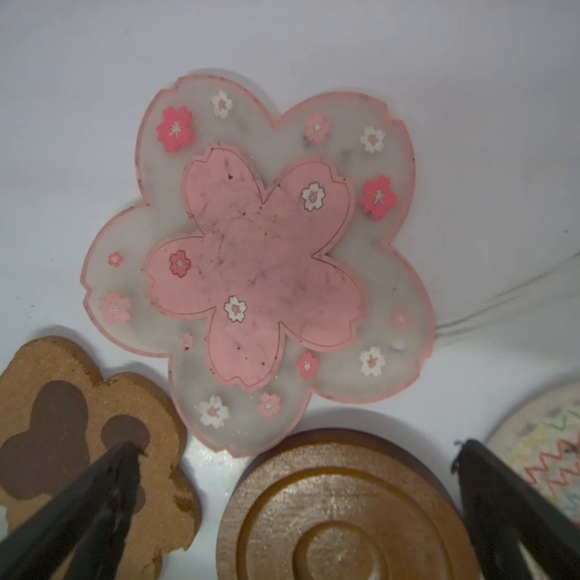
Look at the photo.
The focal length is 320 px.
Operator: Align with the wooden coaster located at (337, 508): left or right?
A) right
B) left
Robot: A
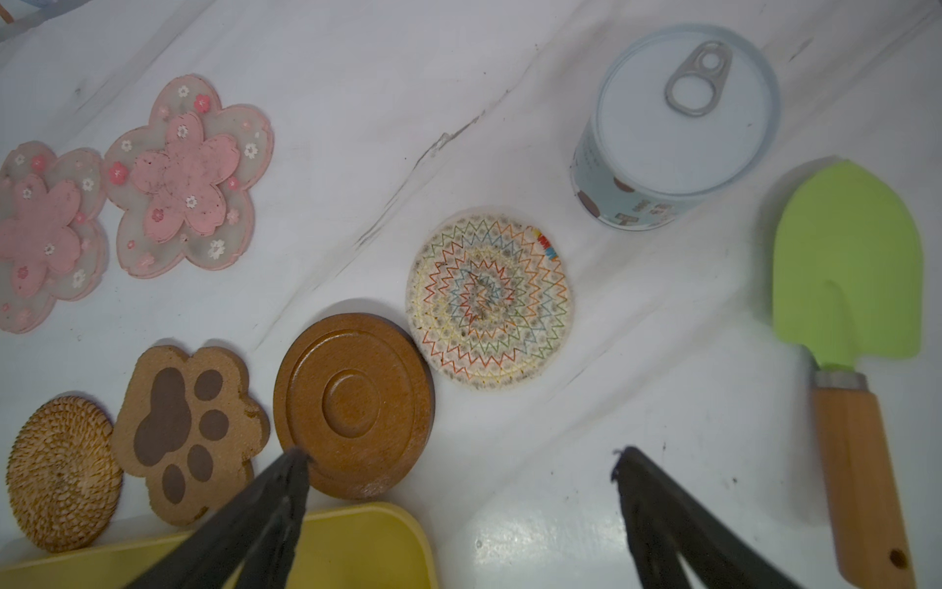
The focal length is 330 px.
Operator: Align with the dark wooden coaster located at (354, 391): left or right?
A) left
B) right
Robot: A
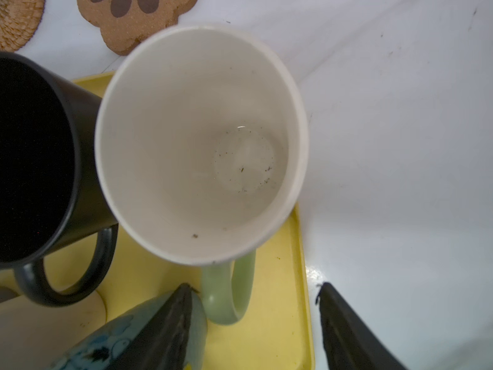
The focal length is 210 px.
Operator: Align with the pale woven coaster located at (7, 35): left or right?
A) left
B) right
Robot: A
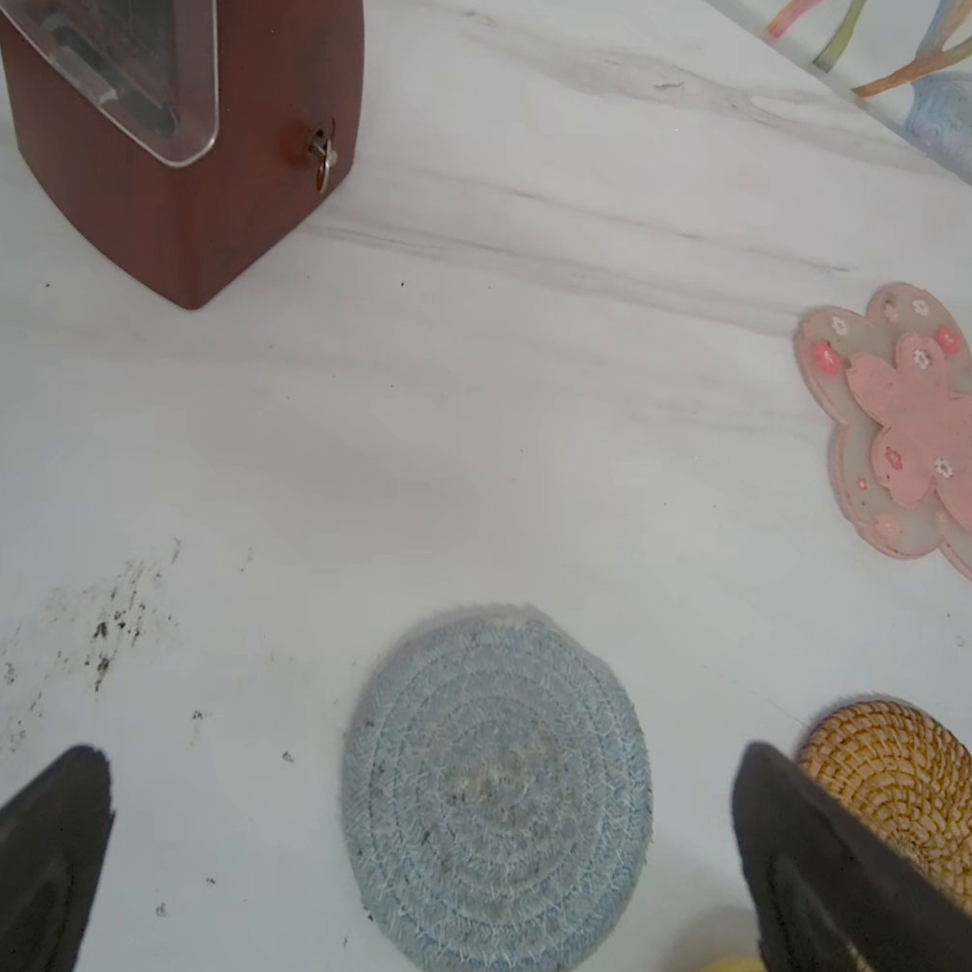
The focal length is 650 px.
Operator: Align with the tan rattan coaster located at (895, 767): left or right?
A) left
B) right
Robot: B
